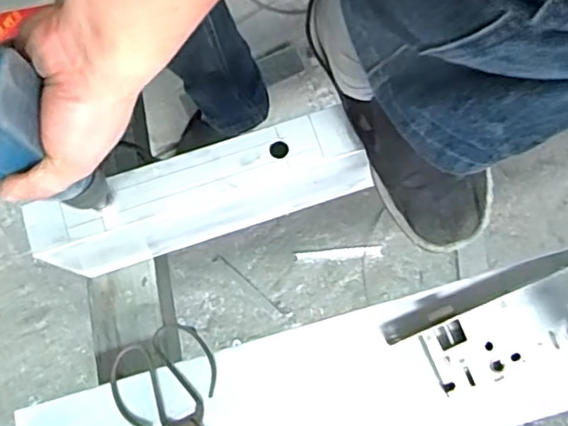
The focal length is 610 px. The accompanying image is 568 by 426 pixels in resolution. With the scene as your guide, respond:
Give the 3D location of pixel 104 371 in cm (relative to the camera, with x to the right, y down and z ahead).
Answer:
(-19.3, 17.1, 66.4)

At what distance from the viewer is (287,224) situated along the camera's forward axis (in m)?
1.136

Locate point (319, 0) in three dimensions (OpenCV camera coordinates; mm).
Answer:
(30, -181, 517)

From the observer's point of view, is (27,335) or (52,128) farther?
(27,335)

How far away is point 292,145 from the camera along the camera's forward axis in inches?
22.18

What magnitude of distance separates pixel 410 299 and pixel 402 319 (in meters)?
0.031

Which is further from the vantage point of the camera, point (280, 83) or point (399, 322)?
point (280, 83)

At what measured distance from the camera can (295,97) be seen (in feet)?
3.942

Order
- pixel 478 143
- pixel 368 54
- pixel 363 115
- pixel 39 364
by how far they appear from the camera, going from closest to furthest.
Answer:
1. pixel 478 143
2. pixel 368 54
3. pixel 363 115
4. pixel 39 364

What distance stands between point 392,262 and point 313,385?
522 mm

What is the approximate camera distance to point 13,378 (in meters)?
1.087

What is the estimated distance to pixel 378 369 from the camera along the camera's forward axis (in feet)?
2.072

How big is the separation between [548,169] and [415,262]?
32.1 cm

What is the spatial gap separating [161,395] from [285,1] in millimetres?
890

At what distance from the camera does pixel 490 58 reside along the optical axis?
27.5cm

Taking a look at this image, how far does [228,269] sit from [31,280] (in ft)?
1.184

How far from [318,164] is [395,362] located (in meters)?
0.227

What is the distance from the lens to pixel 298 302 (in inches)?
43.40

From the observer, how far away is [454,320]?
23.66 inches

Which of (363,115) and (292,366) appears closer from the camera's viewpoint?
(363,115)

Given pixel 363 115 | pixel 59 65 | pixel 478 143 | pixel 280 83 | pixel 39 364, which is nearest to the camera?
pixel 59 65

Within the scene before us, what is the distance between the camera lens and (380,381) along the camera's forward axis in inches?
24.70

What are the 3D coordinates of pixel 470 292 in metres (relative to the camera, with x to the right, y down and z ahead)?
(0.192, 0.082, 0.622)
